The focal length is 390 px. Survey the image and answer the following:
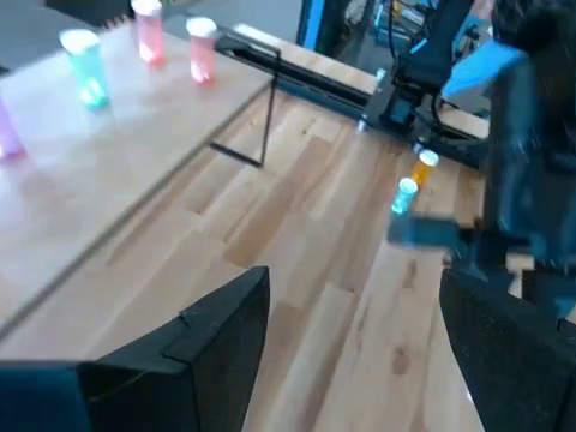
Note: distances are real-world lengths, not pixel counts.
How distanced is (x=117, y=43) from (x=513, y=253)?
0.463 metres

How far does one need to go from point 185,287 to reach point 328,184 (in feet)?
0.842

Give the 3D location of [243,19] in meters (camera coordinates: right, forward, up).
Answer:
(-0.312, 2.801, 1.392)

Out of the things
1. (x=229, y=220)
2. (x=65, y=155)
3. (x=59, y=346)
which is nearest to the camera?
(x=65, y=155)

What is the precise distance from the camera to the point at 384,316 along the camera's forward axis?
0.448 m

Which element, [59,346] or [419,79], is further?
[419,79]

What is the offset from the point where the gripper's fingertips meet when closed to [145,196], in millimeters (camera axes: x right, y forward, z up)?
(-135, 218, 36)

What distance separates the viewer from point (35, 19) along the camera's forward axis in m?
2.338

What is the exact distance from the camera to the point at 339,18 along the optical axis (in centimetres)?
223.3

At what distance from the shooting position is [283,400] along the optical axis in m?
0.376

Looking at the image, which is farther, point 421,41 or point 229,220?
point 421,41

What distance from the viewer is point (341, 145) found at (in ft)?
2.120

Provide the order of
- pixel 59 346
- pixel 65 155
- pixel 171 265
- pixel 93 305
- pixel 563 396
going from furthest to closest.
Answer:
pixel 171 265, pixel 93 305, pixel 59 346, pixel 65 155, pixel 563 396

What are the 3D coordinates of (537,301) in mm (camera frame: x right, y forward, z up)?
(150, 219, -52)

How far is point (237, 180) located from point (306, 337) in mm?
245

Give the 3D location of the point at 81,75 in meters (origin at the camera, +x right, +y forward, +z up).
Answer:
(-0.184, 0.366, 0.126)

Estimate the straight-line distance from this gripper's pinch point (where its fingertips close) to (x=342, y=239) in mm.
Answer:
410

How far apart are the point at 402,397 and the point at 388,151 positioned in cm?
40.5

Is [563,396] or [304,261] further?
[304,261]

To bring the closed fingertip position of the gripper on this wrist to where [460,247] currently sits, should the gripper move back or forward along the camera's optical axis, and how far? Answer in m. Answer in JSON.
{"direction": "forward", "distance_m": 0.135}

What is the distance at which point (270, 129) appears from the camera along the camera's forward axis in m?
0.646

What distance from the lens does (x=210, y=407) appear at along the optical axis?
65mm

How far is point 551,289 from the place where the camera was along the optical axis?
216mm

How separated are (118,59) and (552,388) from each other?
19.13 inches

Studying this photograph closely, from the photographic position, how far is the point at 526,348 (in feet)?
0.216

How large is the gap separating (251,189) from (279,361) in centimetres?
24.4

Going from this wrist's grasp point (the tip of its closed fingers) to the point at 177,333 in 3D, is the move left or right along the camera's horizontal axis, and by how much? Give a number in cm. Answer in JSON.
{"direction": "left", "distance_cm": 4.0}
